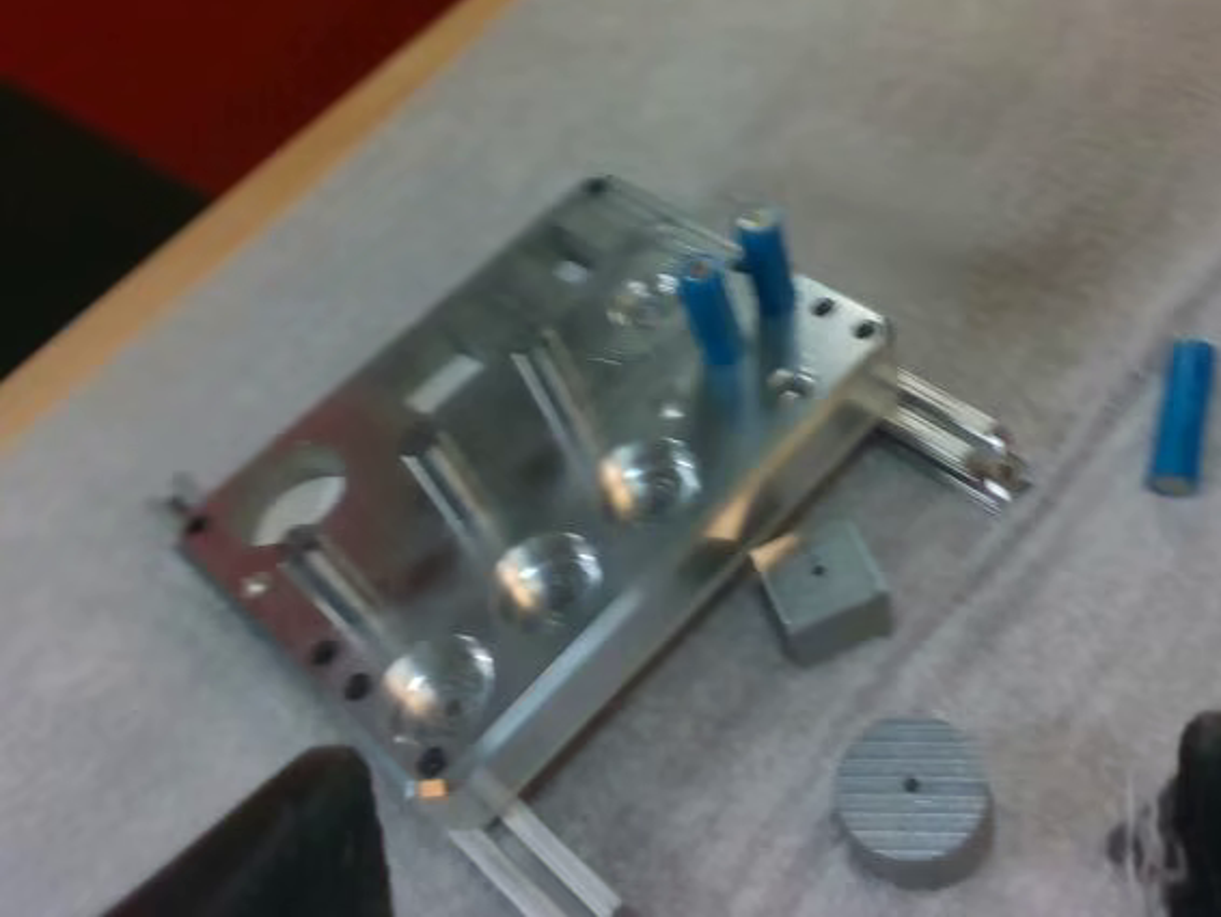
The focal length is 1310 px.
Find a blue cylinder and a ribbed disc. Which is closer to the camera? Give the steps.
Blue cylinder: at (1176, 462), depth ≈ 48.9 cm
Ribbed disc: at (913, 799), depth ≈ 42.1 cm
Compare the depths: 42.1 < 48.9
Closer to the camera: ribbed disc
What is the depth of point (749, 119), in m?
0.691
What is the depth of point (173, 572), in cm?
59.2
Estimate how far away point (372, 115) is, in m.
0.779
